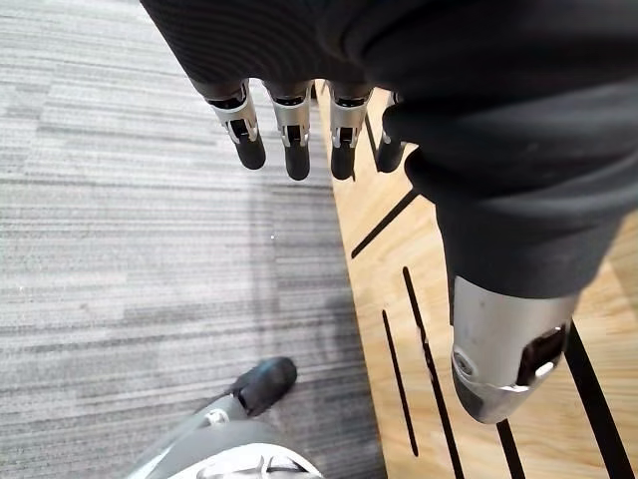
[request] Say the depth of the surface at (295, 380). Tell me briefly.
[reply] About 55.0 centimeters.
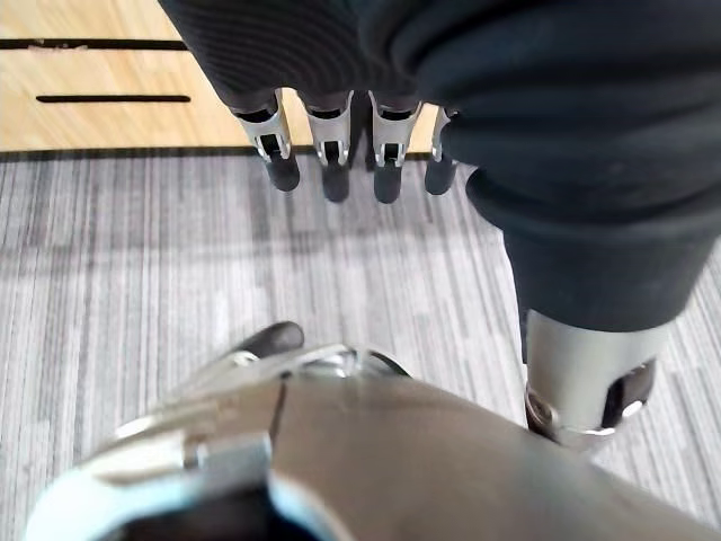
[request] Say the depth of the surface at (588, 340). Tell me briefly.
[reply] About 7.4 centimeters.
